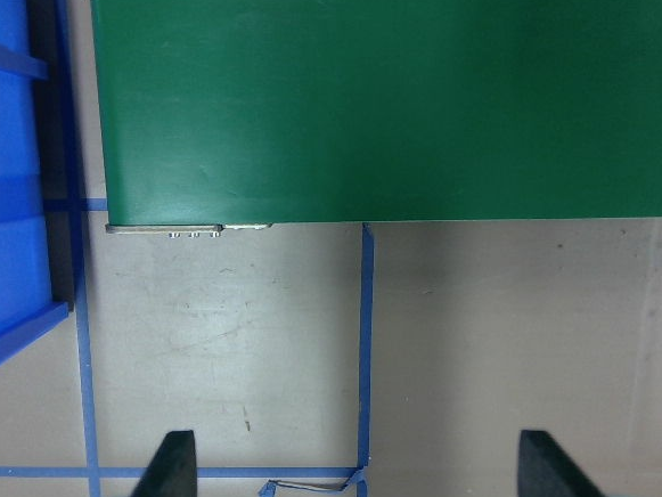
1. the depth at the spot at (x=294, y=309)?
44.8 cm
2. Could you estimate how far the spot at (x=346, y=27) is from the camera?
34.6 cm
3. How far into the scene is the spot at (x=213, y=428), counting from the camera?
46.3 cm
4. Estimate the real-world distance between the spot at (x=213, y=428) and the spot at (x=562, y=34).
41.0 cm
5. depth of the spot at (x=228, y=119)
35.3 cm
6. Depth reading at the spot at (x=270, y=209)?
36.2 cm
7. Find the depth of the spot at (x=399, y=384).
46.2 cm
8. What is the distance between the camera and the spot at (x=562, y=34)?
35.3 cm
